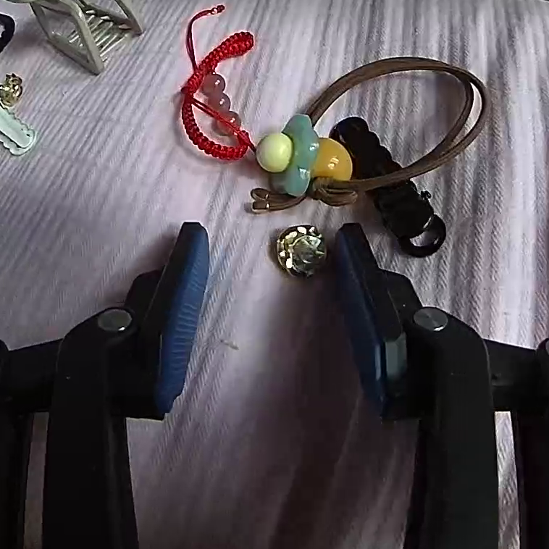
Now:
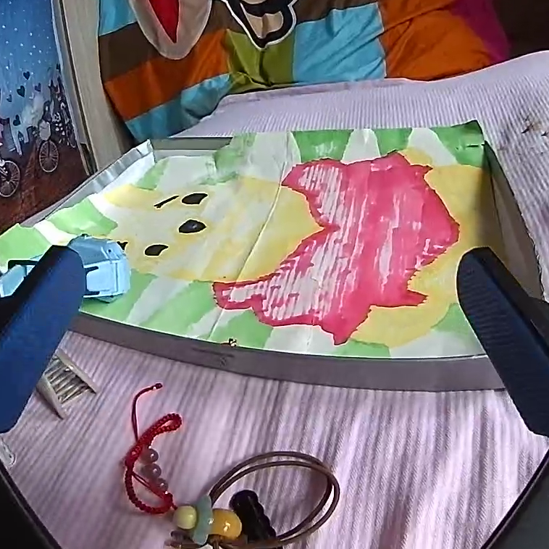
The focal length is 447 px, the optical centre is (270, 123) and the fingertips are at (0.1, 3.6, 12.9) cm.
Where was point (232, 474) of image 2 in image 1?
[330, 92]
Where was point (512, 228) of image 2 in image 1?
out of view
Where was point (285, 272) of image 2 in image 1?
out of view
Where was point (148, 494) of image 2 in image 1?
[216, 130]
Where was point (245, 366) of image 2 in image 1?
out of view
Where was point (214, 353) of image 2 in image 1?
out of view
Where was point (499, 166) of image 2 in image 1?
out of view
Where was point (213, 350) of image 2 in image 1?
out of view
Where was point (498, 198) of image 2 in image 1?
out of view
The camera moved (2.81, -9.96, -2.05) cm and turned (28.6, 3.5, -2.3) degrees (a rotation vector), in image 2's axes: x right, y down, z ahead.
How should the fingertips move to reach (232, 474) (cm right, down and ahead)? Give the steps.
Same point in image 1: (330, 92)
Lens distortion: too large to triangulate
Depth ~ 15.9 cm
Right of the camera ~ -1.7 cm
Down from the camera ~ 16.2 cm
Offset = (right, down, depth) - fingertips = (-1.7, 16.2, 15.9) - (0.1, 3.6, 12.9) = (-1.8, 12.6, 3.0) cm
If I closed now, would that point be between the fingertips? no
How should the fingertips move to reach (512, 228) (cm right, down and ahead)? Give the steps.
Same point in image 1: out of view, so can't triangulate
Depth ~ 26.6 cm
Right of the camera ~ 16.5 cm
Down from the camera ~ 7.1 cm
Offset = (right, down, depth) - fingertips = (16.5, 7.1, 26.6) - (0.1, 3.6, 12.9) = (16.4, 3.5, 13.7) cm
If I closed now, would that point be between the fingertips? no
